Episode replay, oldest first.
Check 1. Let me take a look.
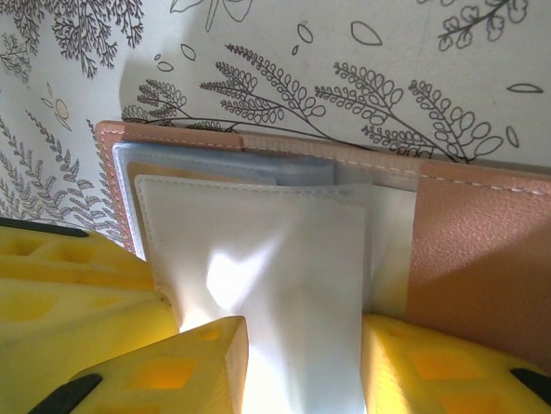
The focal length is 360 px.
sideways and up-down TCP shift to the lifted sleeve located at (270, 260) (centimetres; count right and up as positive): [-0.8, +1.9]
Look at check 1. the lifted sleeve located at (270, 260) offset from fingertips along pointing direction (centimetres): 0.5
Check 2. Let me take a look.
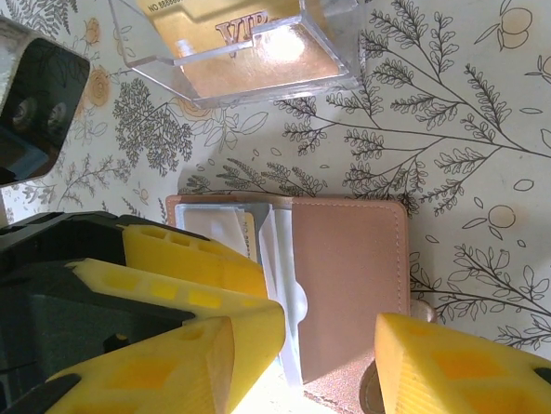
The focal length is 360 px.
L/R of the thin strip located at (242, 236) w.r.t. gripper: left
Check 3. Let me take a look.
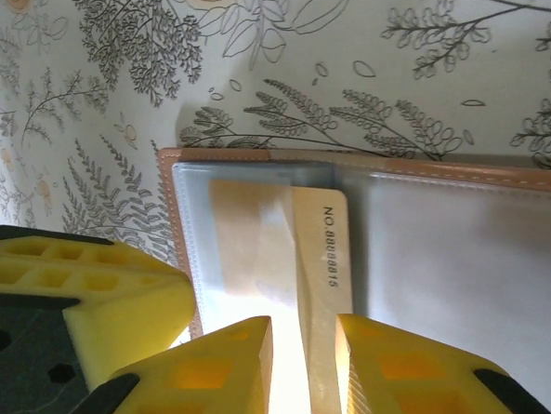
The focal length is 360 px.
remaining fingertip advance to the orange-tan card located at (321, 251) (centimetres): 2.0
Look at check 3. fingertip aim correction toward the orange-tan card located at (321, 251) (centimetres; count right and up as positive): [+0.5, +1.1]
